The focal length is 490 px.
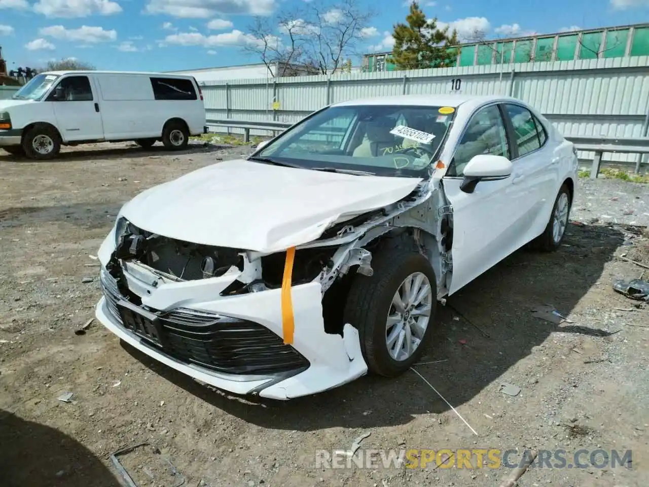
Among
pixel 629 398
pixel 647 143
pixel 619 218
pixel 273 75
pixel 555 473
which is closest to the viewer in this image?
pixel 555 473

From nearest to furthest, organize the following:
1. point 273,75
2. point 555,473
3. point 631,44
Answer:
point 555,473, point 631,44, point 273,75

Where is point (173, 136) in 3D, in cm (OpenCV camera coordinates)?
(-418, -296, 1359)

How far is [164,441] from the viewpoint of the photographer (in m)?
2.41

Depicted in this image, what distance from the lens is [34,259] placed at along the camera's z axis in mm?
4781

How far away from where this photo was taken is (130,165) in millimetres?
11109

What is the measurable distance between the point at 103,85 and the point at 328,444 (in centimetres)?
1180

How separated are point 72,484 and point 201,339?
798 millimetres

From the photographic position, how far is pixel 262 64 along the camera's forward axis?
34.5m

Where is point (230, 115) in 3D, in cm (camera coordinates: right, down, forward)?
(-412, -559, 2148)

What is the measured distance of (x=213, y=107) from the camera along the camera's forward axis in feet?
73.3

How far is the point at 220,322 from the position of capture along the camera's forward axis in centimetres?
231

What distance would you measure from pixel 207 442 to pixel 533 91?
13.1 meters

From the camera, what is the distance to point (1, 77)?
83.3 feet

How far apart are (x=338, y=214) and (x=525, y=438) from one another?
1.46 metres

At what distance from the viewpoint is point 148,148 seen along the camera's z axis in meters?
14.1

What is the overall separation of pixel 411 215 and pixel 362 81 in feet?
47.6

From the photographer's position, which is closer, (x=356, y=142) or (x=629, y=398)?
(x=629, y=398)

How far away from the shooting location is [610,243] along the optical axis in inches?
222

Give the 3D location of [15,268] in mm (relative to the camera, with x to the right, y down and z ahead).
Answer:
(-2858, 228, 4539)

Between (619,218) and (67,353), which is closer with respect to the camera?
(67,353)

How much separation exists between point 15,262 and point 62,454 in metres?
3.08

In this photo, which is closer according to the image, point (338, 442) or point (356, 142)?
point (338, 442)
